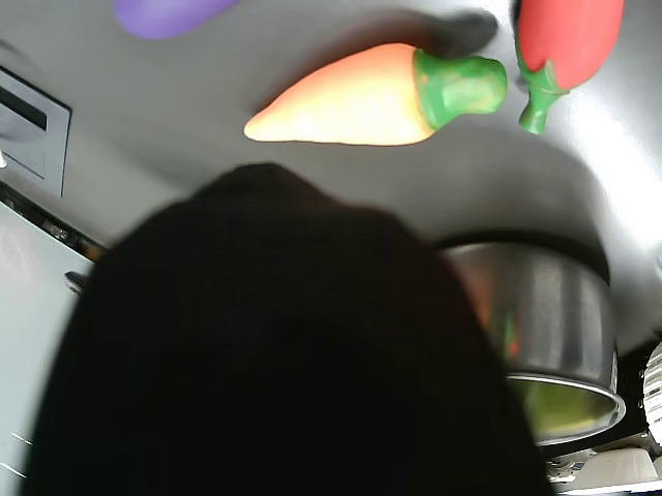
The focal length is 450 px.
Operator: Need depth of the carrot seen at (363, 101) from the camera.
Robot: 17.8 cm.
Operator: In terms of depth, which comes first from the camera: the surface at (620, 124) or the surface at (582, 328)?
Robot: The surface at (620, 124).
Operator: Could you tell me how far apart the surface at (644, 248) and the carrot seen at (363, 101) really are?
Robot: 22.6 cm.
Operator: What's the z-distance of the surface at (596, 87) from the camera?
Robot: 16.6 cm.
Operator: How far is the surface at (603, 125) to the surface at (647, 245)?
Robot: 11.5 cm.
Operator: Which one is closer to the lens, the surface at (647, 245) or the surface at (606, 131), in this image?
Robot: The surface at (606, 131).
